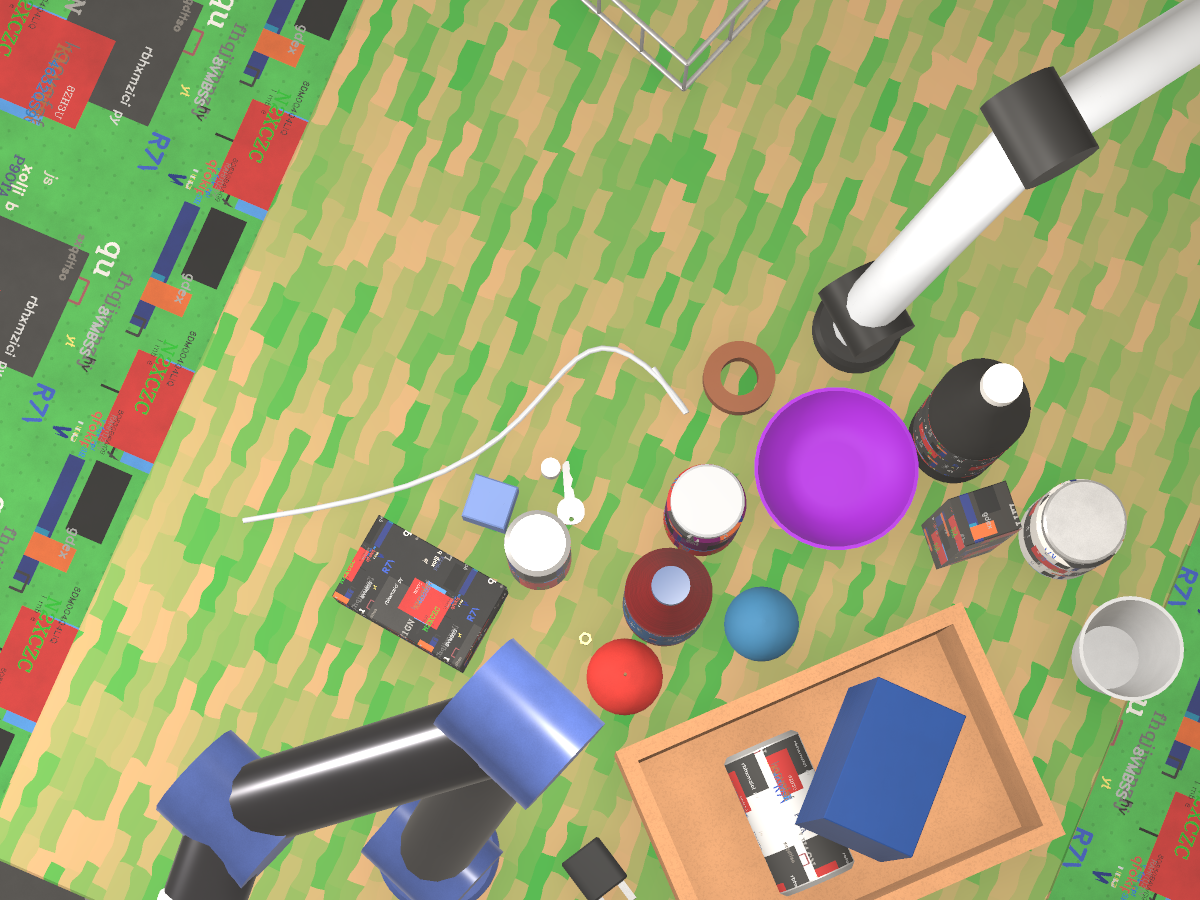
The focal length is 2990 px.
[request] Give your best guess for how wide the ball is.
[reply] 0.06 meters.
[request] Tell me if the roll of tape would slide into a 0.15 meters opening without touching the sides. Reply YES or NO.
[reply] YES.
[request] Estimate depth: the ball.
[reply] 2.44 meters.
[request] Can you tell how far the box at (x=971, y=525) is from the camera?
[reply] 2.32 meters.
